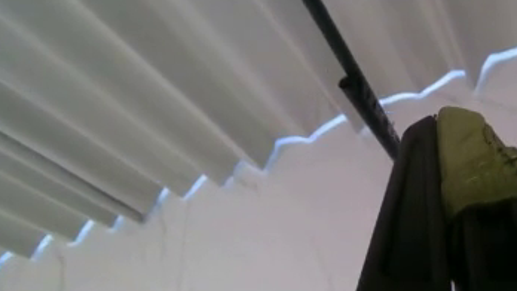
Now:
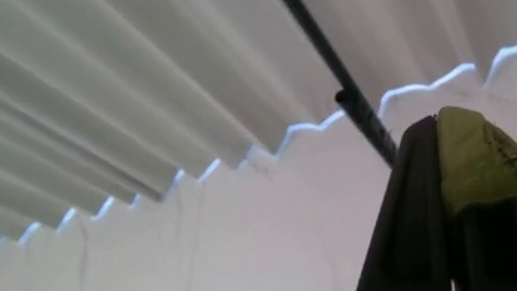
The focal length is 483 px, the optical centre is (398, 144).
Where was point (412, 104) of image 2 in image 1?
[402, 112]
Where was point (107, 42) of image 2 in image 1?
[90, 53]
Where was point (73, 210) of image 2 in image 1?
[49, 236]
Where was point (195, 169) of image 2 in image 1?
[180, 188]
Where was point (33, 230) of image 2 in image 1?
[4, 261]
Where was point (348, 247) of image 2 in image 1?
[343, 258]
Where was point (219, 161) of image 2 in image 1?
[205, 178]
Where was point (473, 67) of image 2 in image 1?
[462, 74]
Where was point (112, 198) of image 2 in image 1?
[91, 221]
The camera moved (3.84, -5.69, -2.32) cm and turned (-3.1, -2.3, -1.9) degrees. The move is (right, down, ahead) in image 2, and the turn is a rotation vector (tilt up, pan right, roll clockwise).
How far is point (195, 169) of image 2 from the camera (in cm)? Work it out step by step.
Match in image 1: (180, 188)
Lens distortion: small
With the camera's turn undone = (180, 188) rotated by (3.1, 2.3, 1.9) degrees = (203, 154)
Shift in y = 154 - 169 = -15 px
Pixels from centre = 154 - 144 = 10 px
Depth = (focal length * move down - pixels from centre * move ahead) / shift = (483 * (-5.69) - 10 * (-2.32)) / (-15) = (-2748.27 - (-23.2)) / (-15) = -2725.07 / (-15) = 181.7 cm
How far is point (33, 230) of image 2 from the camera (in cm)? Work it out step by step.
Match in image 1: (4, 261)
Lens distortion: too large to triangulate
Depth by eye: about 203.1 cm
